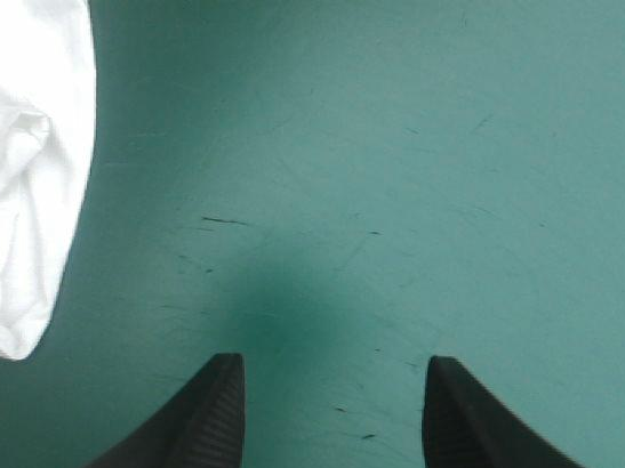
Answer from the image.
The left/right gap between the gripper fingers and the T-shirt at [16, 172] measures 135 mm left.
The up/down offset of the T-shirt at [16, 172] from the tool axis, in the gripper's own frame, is 17 mm up.
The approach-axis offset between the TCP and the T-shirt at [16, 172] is 136 mm.
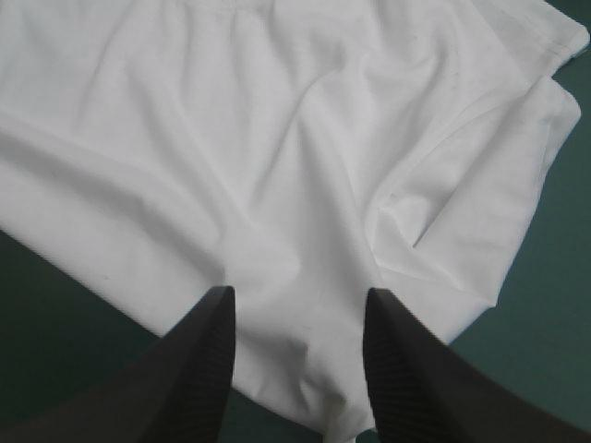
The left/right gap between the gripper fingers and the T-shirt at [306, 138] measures 5 mm right.
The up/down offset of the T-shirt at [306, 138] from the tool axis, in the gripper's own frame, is 8 mm up.
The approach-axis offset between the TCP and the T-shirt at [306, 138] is 181 mm.
